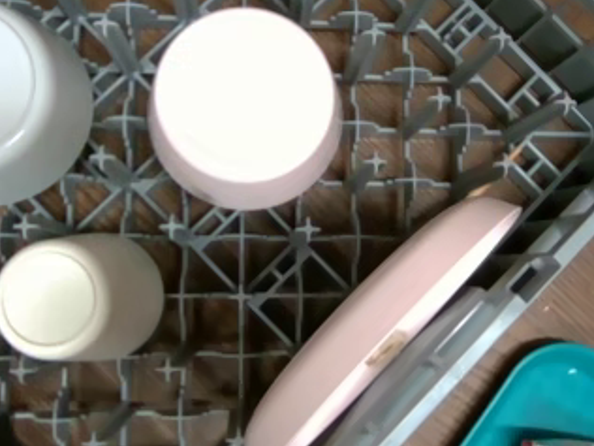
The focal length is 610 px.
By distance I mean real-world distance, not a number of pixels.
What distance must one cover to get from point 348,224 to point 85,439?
0.718 feet

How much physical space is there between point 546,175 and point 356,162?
0.133 meters

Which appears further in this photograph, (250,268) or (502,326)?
(250,268)

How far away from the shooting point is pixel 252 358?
1.311 ft

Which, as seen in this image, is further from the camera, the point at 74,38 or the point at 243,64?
the point at 74,38

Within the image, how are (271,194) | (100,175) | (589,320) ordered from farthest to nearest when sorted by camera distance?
(589,320) → (100,175) → (271,194)

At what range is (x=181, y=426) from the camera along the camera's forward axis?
0.393 metres

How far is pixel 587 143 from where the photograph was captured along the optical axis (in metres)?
0.427

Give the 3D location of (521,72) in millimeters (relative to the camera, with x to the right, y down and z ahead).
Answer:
(160, -107, 431)

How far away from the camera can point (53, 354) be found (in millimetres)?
292

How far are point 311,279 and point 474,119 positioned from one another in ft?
0.535

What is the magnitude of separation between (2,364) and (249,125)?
8.67 inches

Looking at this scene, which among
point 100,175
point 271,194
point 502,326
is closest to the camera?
point 502,326

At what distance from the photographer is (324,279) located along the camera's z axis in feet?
1.333

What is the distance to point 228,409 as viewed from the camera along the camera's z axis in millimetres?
398

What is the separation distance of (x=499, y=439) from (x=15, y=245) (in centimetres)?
34.7

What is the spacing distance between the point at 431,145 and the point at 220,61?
0.560ft

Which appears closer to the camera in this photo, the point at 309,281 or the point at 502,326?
the point at 502,326

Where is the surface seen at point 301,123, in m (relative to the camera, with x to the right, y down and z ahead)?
(0.003, -0.054, 0.333)

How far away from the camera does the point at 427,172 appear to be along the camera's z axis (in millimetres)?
429

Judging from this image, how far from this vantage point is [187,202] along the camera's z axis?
404mm

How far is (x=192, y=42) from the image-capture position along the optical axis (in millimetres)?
333

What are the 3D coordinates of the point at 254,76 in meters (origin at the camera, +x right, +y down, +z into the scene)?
(-0.023, -0.079, 0.333)
